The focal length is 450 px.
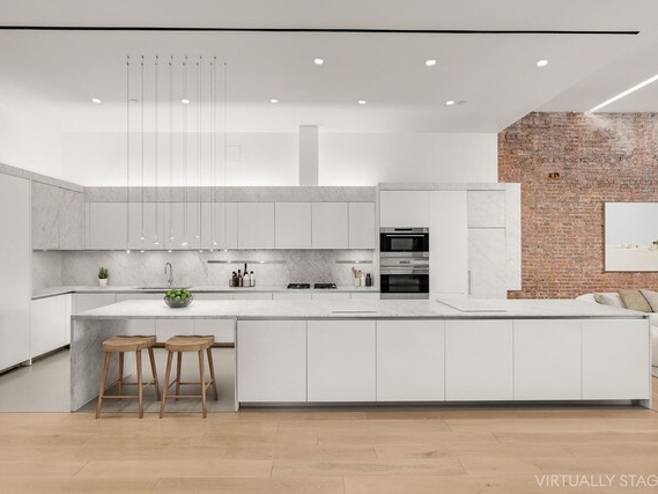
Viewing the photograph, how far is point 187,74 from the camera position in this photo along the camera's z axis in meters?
4.73

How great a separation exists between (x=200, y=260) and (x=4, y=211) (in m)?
2.70

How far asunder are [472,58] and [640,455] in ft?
11.7

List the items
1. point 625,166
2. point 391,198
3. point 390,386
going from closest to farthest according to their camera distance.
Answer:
1. point 390,386
2. point 391,198
3. point 625,166

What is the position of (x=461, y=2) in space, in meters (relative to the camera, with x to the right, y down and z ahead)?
(1.00, -1.84, 3.39)

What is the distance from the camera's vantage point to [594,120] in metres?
7.58

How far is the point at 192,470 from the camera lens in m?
2.78

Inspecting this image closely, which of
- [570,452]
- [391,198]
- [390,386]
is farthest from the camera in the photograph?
[391,198]

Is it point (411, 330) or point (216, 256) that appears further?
point (216, 256)

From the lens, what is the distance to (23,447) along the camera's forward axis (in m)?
3.10

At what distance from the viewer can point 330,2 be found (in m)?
3.38

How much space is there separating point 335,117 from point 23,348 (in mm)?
4909

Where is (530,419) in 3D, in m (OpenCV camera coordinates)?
(1.63, 1.40, 3.65)

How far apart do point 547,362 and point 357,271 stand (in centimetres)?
335

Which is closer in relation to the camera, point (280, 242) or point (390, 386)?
point (390, 386)

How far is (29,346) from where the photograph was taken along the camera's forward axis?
534cm

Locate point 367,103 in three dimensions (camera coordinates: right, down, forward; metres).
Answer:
(0.48, -1.83, 5.70)

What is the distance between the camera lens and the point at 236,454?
3010mm

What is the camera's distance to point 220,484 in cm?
262

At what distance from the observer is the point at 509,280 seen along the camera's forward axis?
6.81 m

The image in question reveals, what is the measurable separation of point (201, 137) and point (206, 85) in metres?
2.01

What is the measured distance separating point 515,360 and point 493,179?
4154 millimetres

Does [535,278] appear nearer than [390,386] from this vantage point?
No
